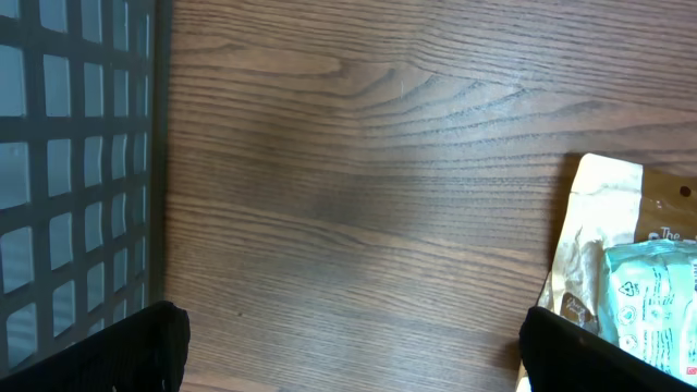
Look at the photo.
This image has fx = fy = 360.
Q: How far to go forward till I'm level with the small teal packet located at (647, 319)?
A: Approximately 0.09 metres.
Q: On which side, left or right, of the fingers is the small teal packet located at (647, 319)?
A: Right.
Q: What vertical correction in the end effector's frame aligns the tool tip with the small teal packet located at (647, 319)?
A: Down: 0.09 metres.
